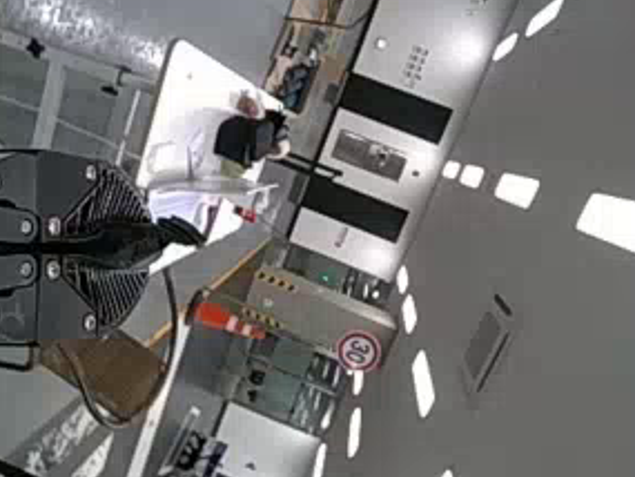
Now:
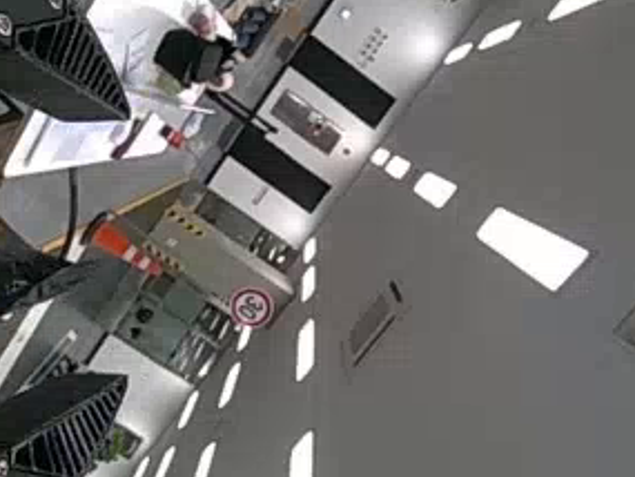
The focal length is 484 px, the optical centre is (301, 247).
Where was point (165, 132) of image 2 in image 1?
[238, 210]
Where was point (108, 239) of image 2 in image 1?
[208, 314]
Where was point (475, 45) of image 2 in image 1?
[521, 34]
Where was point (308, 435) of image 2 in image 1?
[447, 474]
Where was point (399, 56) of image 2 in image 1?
[445, 66]
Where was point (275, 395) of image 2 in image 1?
[402, 437]
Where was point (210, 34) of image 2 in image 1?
[259, 113]
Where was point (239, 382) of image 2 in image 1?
[363, 428]
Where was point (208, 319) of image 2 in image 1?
[319, 368]
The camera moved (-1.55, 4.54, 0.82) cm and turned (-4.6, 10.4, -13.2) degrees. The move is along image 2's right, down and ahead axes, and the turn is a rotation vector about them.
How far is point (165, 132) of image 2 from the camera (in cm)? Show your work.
Match in image 1: (238, 210)
Lens distortion: small
Without the rotation = (238, 210) rotated by (4.6, -10.4, 13.2) degrees = (160, 144)
Shift in y = 144 - 132 = 12 px
Pixels from centre = 144 - 247 = -103 px
Depth = (focal length · move down - pixels from centre · move ahead) / shift = (484 · 4.54 - (-103) · 0.82) / 12 = (2197.36 - (-84.46)) / 12 = 2281.82 / 12 = 190.2 cm
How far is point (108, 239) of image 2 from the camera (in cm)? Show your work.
Match in image 1: (208, 314)
Lens distortion: small
Without the rotation = (208, 314) rotated by (4.6, -10.4, 13.2) degrees = (105, 243)
Shift in y = 243 - 239 = 4 px, too small to triangulate
Depth by eye ≈ 439.5 cm
